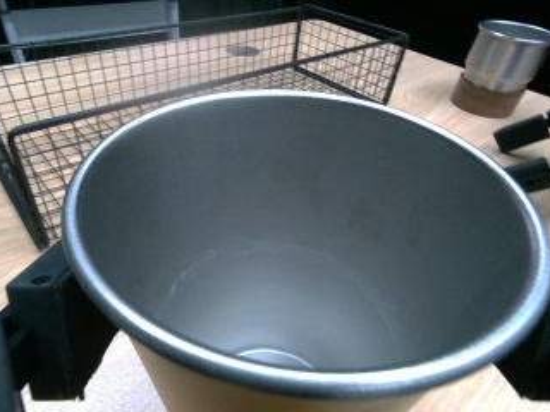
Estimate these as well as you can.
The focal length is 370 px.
A card covers exactly one half of the image, left or right. Which half must it be if the cup is showing?
(A) left
(B) right
A
Trimming one side off the image so that the basket at (45,105) stays in, which side goes, the right or left?
(A) left
(B) right
B
